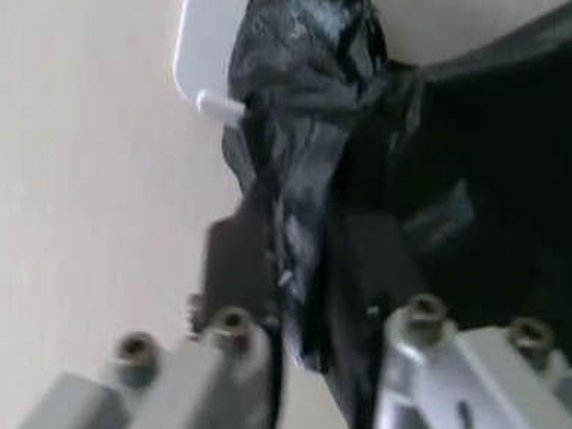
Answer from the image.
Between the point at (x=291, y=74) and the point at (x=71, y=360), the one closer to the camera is the point at (x=291, y=74).
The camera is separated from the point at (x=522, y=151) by 140 millimetres.
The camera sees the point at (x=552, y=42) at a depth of 138 millimetres.
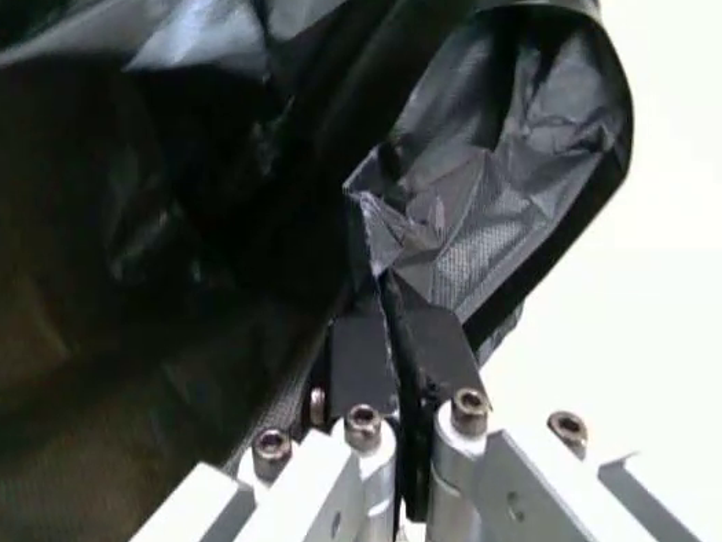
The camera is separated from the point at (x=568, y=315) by 295 millimetres.
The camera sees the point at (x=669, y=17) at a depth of 273 millimetres.
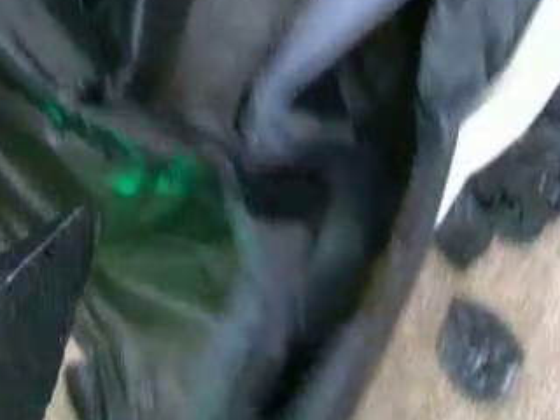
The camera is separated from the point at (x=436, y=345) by 438 millimetres.
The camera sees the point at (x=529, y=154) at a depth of 514 millimetres.
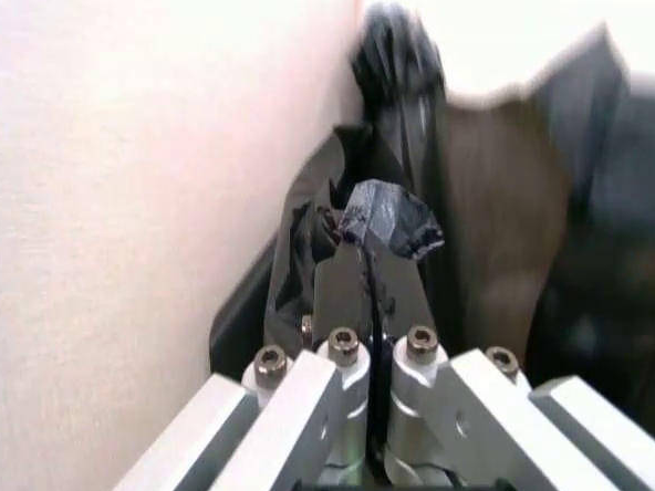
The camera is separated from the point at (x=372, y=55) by 277 millimetres.
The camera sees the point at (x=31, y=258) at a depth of 193 millimetres.
